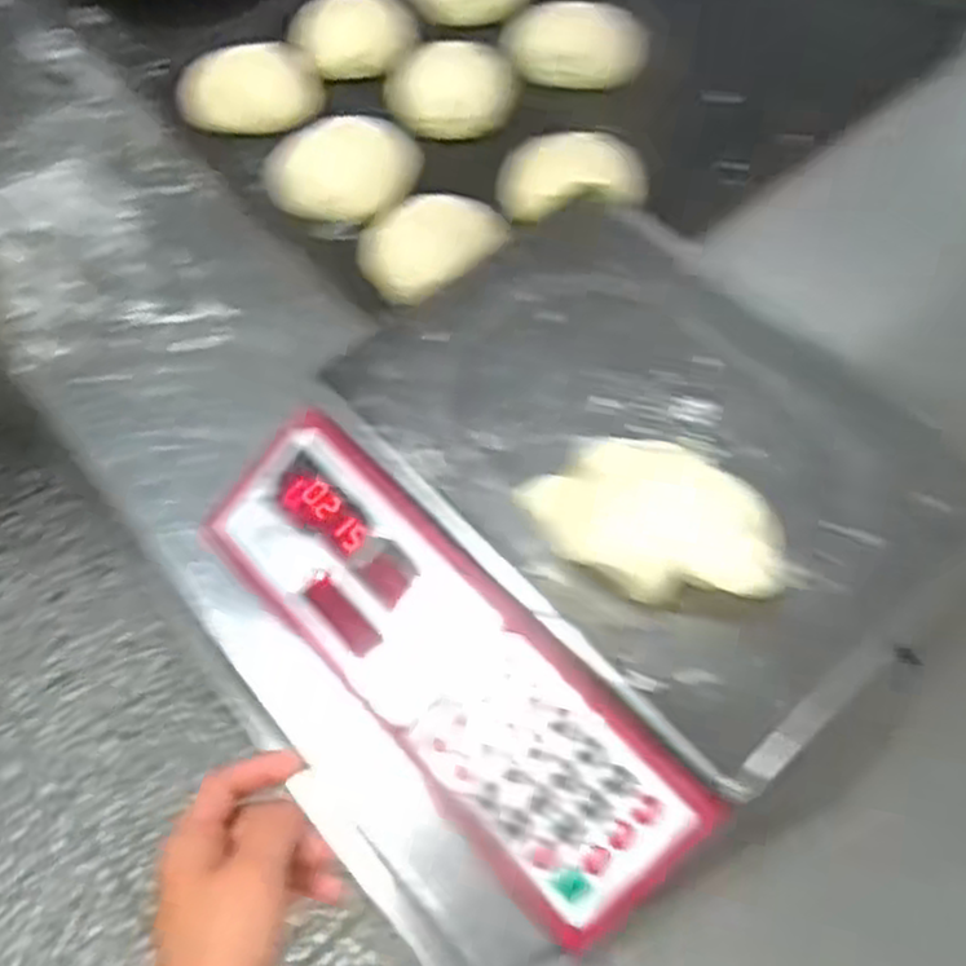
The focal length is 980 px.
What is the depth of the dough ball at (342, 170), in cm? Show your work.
Edge pixels: (262, 170), (421, 170)
Actual size ≈ 12.2 cm
Size in pixels = 421 − 262 = 159 px
Depth = focal length × actual size ÷ size in pixels = 980 × 12.2 ÷ 159 = 75.2 cm
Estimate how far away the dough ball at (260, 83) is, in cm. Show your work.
Edge pixels: (176, 94), (323, 85)
Actual size ≈ 12.2 cm
Size in pixels = √((323 − 176)² + (94 − 85)²) = 147 px
Depth = focal length × actual size ÷ size in pixels = 980 × 12.2 ÷ 147 = 81.3 cm
